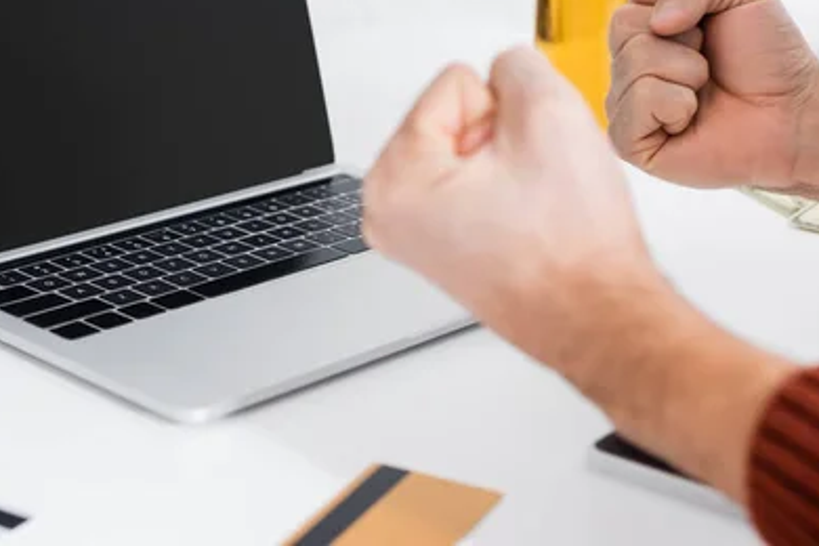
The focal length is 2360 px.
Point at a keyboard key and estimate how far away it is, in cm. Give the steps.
Position in the image: (267, 274)
Opposite edges: (198, 292), (343, 255)
Span in the image = sqrt((343 - 198)^2 + (292 - 255)^2) = 150 px
Actual span: about 6.6 cm
Depth = focal length * actual span / span in the image = 2360 * 6.6 / 150 = 103.8 cm
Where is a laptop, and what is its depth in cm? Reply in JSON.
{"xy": [106, 106], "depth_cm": 112.2}
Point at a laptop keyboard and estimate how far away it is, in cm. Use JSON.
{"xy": [173, 261], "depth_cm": 106.0}
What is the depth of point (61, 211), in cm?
109.0
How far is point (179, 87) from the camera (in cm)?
115.6
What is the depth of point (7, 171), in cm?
107.7
